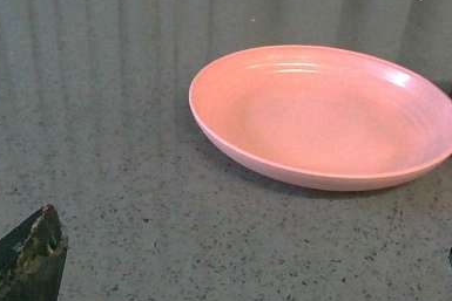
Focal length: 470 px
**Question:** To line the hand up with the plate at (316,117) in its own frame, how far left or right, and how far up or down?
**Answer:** 8 centimeters right; 12 centimeters down

